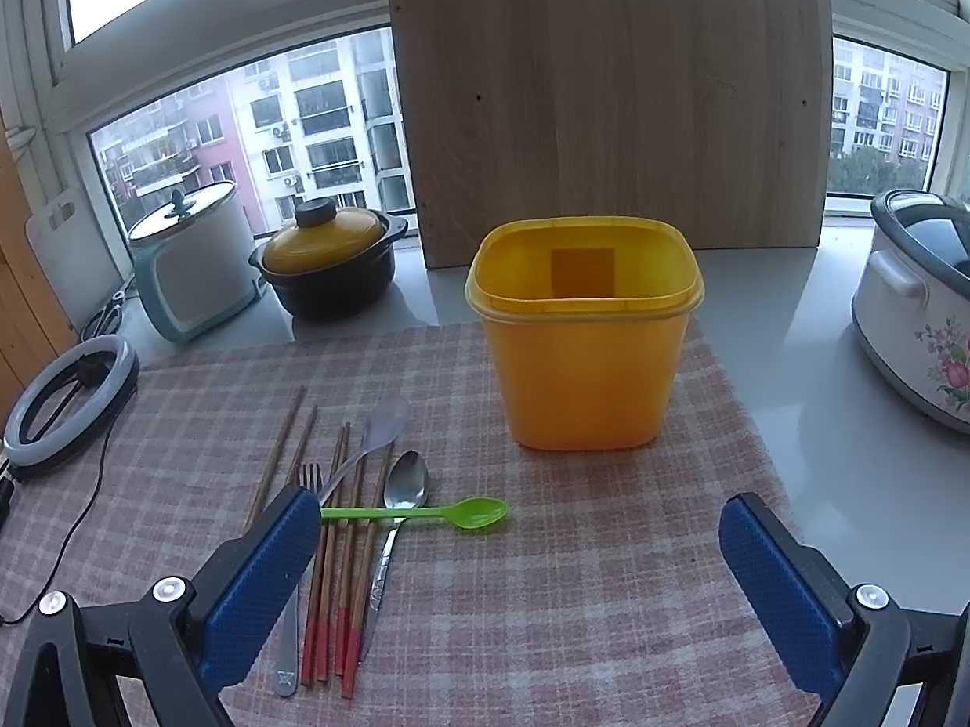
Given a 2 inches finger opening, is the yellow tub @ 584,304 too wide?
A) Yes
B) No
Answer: A) Yes
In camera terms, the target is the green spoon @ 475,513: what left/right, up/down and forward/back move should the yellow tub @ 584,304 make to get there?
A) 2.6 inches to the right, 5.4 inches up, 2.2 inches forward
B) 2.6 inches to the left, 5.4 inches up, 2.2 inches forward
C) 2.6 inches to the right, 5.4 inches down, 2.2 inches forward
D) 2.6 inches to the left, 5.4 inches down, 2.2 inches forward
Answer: D) 2.6 inches to the left, 5.4 inches down, 2.2 inches forward
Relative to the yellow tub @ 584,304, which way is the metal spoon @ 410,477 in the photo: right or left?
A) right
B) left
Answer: B) left
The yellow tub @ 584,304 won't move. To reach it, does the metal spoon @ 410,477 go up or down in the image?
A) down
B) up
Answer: B) up
